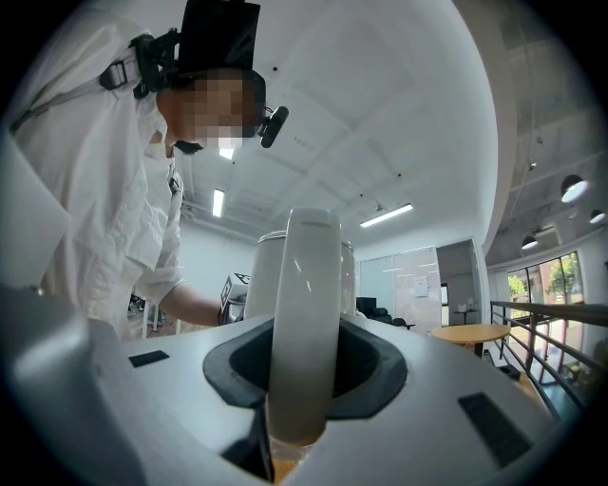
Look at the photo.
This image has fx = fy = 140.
Q: Camera-to-point at <219, 280> range? Report lengths in metres.
A: Approximately 4.15 meters.
Q: I wonder if the point at <342, 209> is further away from the camera than the point at <275, 158>. True or false?
A: True.
Q: Let me know the depth of the point at <352, 190>. Report lengths in metres.
A: Approximately 3.50 meters.
Q: From the point at <342, 209>, how far is the point at <368, 293>? Report lengths in metres.
A: Approximately 2.66 meters.
